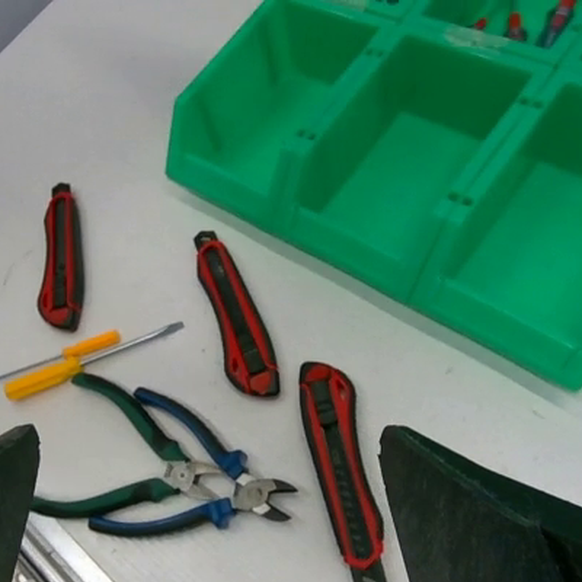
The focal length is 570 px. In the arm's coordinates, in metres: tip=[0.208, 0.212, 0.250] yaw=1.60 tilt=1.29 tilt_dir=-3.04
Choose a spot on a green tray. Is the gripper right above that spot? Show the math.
Green tray: pixel (476, 173)
Spot straight below the gripper: (315, 550)
Gap right in the picture: about 0.131 m
Gap up in the picture: about 0.216 m
Picture right, in the arm's axes = (cos(yaw), sin(yaw)) = (cos(1.60), sin(1.60)) = (-0.029, 1.000)
Picture up, in the arm's axes = (-sin(yaw), cos(yaw)) = (-1.000, -0.029)
Move = gap right * picture right + gap up * picture up = 0.131 * (-0.029, 1.000) + 0.216 * (-1.000, -0.029) = (-0.220, 0.125) m
New position = tip + move = (0.208, 0.212) + (-0.220, 0.125) = (-0.012, 0.337) m
Length of the move = sqrt((-0.220)^2 + 0.125^2) = 0.253 m
Lined up (within 0.02 m)? 0.253 >= 0.02, so no
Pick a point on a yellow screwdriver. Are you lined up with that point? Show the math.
Yellow screwdriver: pixel (50, 377)
Spot straight below the gripper: (315, 550)
Gap right in the picture: about -0.203 m
Gap up in the picture: about 0.142 m
Picture right, in the arm's axes = (cos(yaw), sin(yaw)) = (cos(1.60), sin(1.60)) = (-0.029, 1.000)
Picture up, in the arm's axes = (-sin(yaw), cos(yaw)) = (-1.000, -0.029)
Move = gap right * picture right + gap up * picture up = -0.203 * (-0.029, 1.000) + 0.142 * (-1.000, -0.029) = (-0.136, -0.207) m
New position = tip + move = (0.208, 0.212) + (-0.136, -0.207) = (0.072, 0.005) m
Length of the move = sqrt((-0.136)^2 + (-0.207)^2) = 0.248 m
Lined up (within 0.02 m)? 0.248 >= 0.02, so no
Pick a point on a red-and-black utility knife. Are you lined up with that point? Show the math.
Red-and-black utility knife: pixel (328, 393)
Spot straight below the gripper: (315, 550)
Gap right in the picture: about 0.019 m
Gap up in the picture: about 0.101 m
Picture right, in the arm's axes = (cos(yaw), sin(yaw)) = (cos(1.60), sin(1.60)) = (-0.029, 1.000)
Picture up, in the arm's axes = (-sin(yaw), cos(yaw)) = (-1.000, -0.029)
Move = gap right * picture right + gap up * picture up = 0.019 * (-0.029, 1.000) + 0.101 * (-1.000, -0.029) = (-0.102, 0.016) m
New position = tip + move = (0.208, 0.212) + (-0.102, 0.016) = (0.106, 0.228) m
Length of the move = sqrt((-0.102)^2 + 0.016^2) = 0.103 m
Lined up (within 0.02 m)? 0.103 >= 0.02, so no
